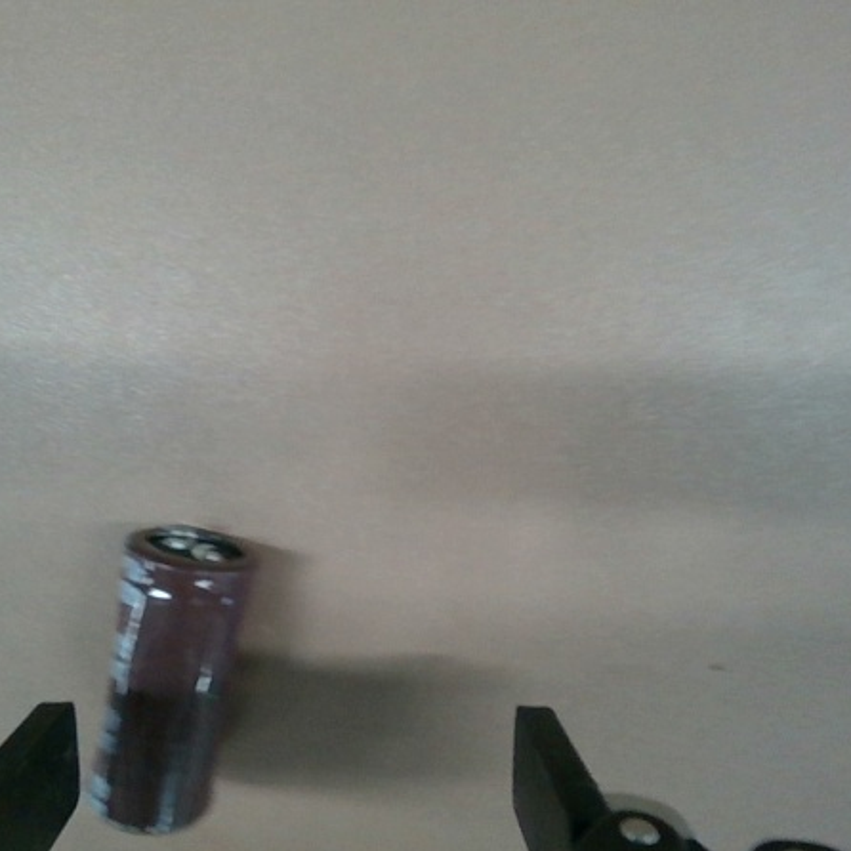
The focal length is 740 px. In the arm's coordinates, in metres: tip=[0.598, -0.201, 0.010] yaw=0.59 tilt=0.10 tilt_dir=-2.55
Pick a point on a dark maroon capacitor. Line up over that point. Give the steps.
Dark maroon capacitor: pixel (186, 586)
Going straight down, the gripper lands at: (306, 713)
Offset right in the picture ≈ -0.020 m
Offset up in the picture ≈ 0.039 m
Picture right, in the arm's axes = (cos(yaw), sin(yaw)) = (cos(0.59), sin(0.59)) = (0.831, 0.556)
Picture up, in the arm's axes = (-sin(yaw), cos(yaw)) = (-0.556, 0.831)
Move = offset right × picture right + offset up × picture up = -0.020 × (0.831, 0.556) + 0.039 × (-0.556, 0.831) = (-0.038, 0.021) m
Goal = tip + move = (0.598, -0.201) + (-0.038, 0.021) = (0.560, -0.180) m
Length of the move = √((-0.038)² + 0.021²) = 0.043 m
Lined up already (within 0.02 m)? 0.043 ≥ 0.02, so no
